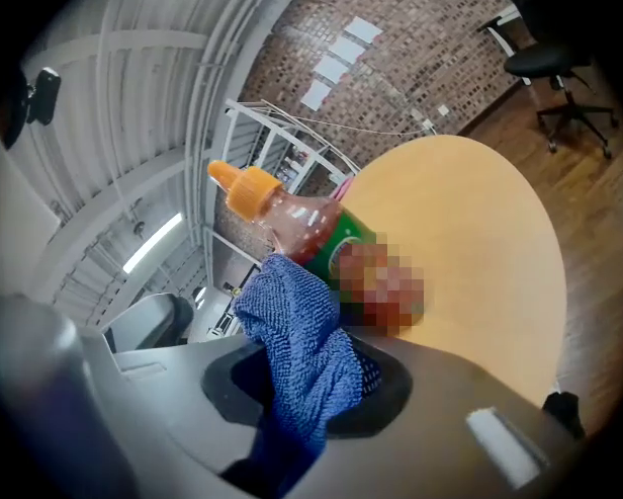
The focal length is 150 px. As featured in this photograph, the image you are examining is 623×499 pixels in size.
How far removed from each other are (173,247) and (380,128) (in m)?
4.061

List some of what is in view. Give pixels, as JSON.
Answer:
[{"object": "bottle", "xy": [303, 228]}]

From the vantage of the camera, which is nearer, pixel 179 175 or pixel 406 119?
pixel 406 119

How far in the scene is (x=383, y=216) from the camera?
23.2 cm

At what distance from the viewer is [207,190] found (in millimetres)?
2590

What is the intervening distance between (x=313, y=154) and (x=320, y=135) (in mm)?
647

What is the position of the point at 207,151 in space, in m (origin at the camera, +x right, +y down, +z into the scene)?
(-1.644, -1.561, 1.902)

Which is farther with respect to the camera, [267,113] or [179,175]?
[179,175]

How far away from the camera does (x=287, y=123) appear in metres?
1.277

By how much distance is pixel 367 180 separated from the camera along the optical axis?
1.408 ft

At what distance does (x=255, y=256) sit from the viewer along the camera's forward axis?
3676 mm

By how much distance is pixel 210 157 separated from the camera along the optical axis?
2.069 m

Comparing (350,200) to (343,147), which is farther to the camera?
(343,147)

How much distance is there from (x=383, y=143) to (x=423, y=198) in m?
1.751

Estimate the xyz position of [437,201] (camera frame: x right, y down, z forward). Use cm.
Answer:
(14.3, -5.4, 14.1)

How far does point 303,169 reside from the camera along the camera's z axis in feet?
4.216

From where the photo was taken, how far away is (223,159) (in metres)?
1.411

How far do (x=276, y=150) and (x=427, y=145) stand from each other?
67.50 inches
